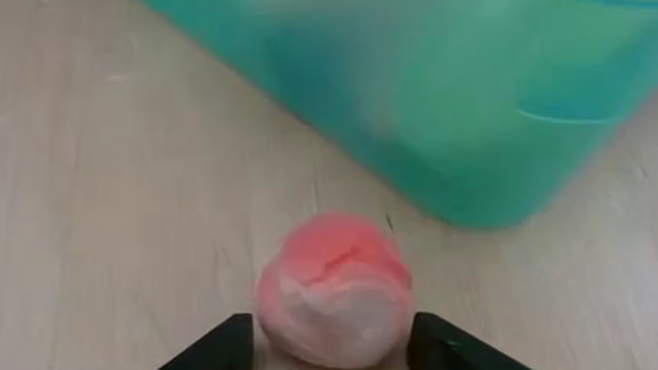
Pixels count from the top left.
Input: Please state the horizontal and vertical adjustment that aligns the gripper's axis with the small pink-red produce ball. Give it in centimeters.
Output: 0.1 to the right, 1.3 up
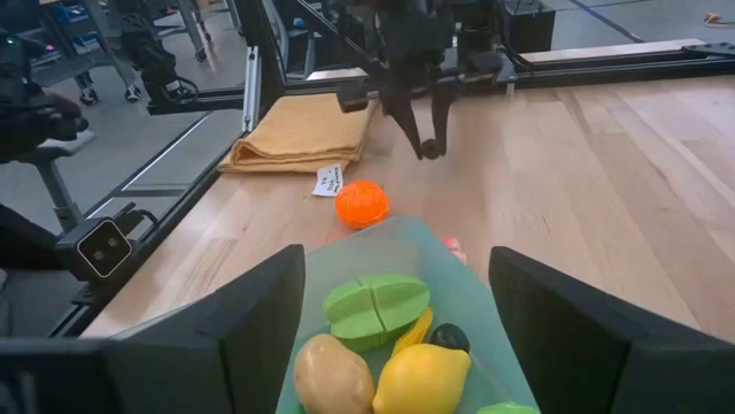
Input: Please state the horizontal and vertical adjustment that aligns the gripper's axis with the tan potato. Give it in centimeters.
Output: 3.0 to the left, 11.3 down
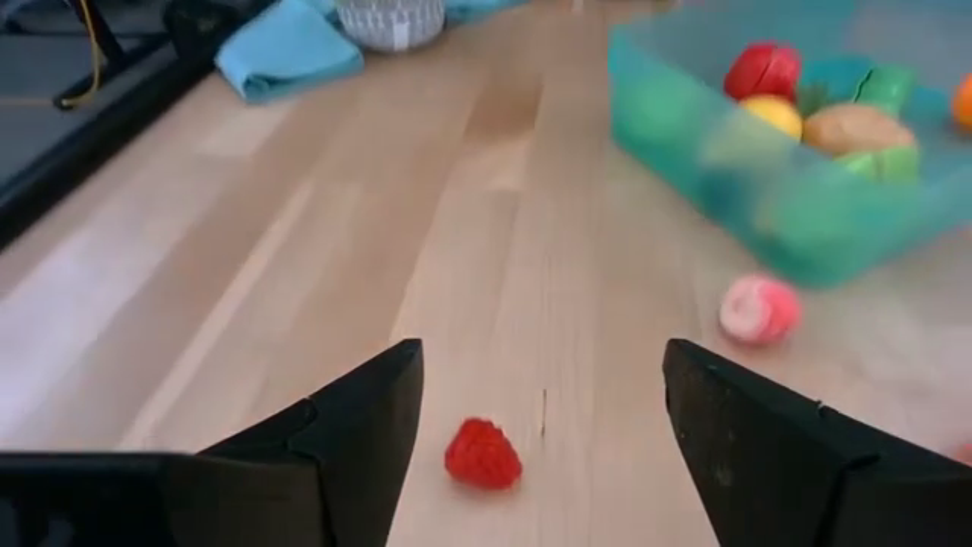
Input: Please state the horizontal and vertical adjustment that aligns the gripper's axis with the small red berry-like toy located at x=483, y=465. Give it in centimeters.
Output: 1.3 to the left, 6.5 down
